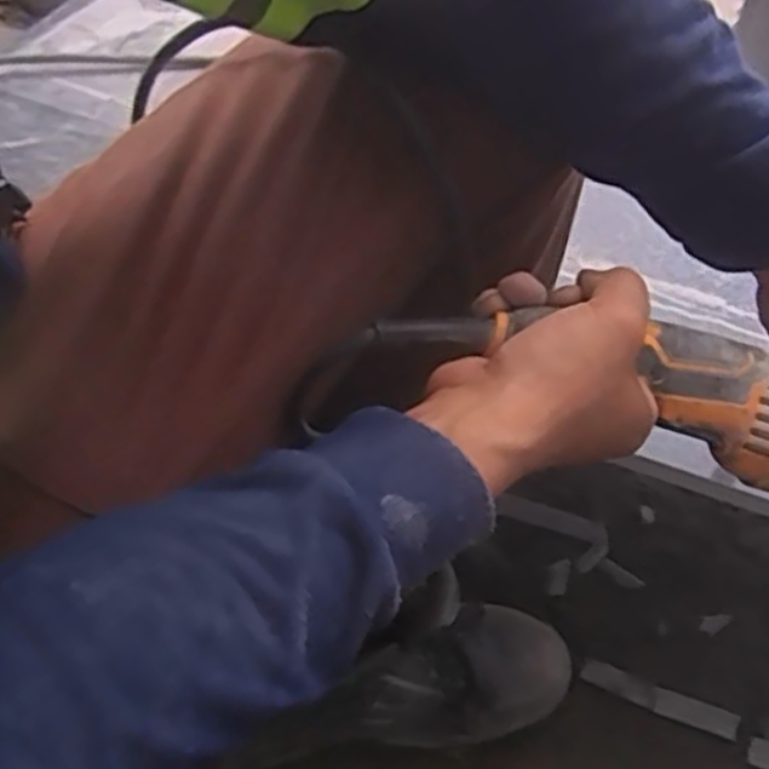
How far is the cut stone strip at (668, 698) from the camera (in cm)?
68.5
